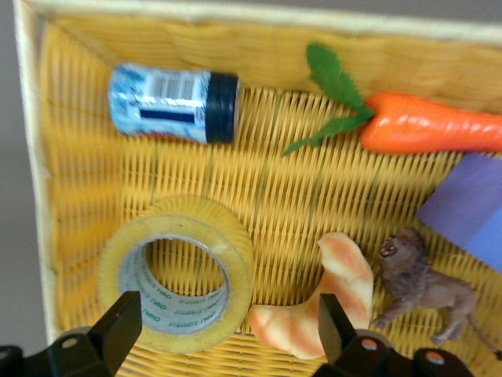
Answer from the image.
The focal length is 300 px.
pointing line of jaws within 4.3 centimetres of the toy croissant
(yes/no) No.
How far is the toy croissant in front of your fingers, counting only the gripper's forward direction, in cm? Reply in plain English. Around 6.4 centimetres forward.
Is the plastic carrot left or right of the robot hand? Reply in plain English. Right.
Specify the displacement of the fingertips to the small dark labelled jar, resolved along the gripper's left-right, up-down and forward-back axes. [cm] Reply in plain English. Move 3.8 centimetres left, 10.9 centimetres up and 3.7 centimetres forward.
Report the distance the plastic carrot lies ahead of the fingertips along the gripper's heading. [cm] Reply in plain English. That'd be 4.7 centimetres.
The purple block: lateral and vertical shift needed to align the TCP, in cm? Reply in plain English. Just 15.4 centimetres right and 4.3 centimetres up.
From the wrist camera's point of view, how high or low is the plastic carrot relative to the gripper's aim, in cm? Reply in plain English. Just 9.9 centimetres up.
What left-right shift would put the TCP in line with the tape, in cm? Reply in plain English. I'd say 5.4 centimetres left.
